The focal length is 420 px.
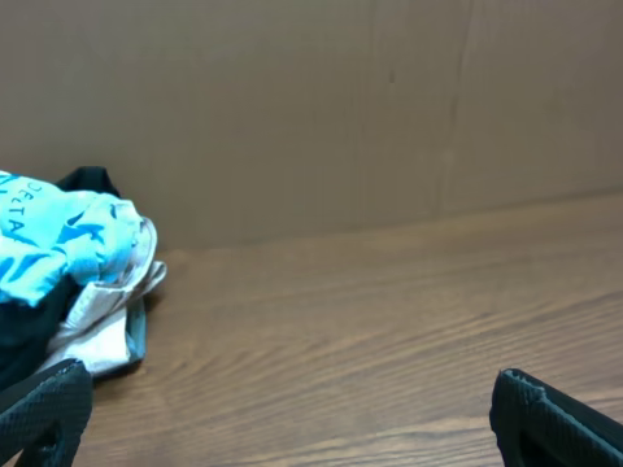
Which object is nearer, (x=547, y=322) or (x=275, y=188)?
(x=547, y=322)

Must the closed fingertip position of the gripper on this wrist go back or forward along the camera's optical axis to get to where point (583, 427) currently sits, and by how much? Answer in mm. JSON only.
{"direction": "back", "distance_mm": 26}

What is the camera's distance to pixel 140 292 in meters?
0.45

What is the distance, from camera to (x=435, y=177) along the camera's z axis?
2.190 ft

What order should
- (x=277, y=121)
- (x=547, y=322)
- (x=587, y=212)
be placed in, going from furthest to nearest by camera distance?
(x=587, y=212)
(x=277, y=121)
(x=547, y=322)

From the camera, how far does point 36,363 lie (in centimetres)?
33.2

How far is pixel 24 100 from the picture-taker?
1.596ft

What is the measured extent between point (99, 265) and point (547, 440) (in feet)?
1.22

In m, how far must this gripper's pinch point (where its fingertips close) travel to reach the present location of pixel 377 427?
0.28

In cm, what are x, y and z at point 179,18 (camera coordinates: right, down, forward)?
(-15.4, -25.2, 48.6)

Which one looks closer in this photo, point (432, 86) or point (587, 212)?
point (432, 86)

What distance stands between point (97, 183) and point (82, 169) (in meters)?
0.03

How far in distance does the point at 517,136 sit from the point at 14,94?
697 mm

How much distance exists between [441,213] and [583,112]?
0.875ft

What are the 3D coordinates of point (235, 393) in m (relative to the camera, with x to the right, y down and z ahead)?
(-0.068, 0.144, 0.376)

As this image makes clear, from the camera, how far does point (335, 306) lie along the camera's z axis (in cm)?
49.0

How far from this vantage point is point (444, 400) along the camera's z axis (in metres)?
0.36

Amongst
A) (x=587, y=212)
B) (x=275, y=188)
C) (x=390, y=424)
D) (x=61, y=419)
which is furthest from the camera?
(x=587, y=212)

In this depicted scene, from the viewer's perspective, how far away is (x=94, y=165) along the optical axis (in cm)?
54.0

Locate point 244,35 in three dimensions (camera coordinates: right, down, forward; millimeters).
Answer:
(-82, -242, 511)

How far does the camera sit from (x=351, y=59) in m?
0.55

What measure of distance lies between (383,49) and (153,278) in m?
0.41

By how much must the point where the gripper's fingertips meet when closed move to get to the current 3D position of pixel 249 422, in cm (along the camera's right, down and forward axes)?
(-4.6, 12.3, 25.1)

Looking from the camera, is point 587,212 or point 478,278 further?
point 587,212

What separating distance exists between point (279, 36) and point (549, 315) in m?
0.45

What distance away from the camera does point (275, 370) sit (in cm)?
40.0

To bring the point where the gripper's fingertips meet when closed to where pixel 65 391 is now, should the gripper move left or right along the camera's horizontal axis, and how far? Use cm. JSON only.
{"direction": "left", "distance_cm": 4.6}
